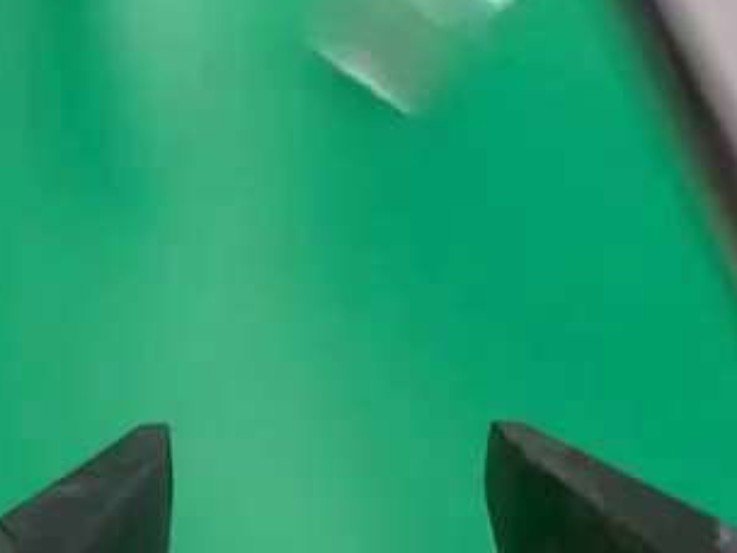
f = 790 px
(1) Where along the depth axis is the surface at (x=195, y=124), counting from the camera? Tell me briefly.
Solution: 47.7 cm from the camera.
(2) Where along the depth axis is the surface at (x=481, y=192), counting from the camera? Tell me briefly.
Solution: 49.9 cm from the camera.
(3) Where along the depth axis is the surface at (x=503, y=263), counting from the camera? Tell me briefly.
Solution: 48.0 cm from the camera.
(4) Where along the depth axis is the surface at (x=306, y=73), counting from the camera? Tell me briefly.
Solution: 51.1 cm from the camera.
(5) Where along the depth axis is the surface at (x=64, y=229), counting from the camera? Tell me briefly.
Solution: 42.8 cm from the camera.
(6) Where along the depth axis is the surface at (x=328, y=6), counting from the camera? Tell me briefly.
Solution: 53.9 cm from the camera.
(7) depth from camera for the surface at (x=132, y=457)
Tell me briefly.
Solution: Depth: 8.6 cm.
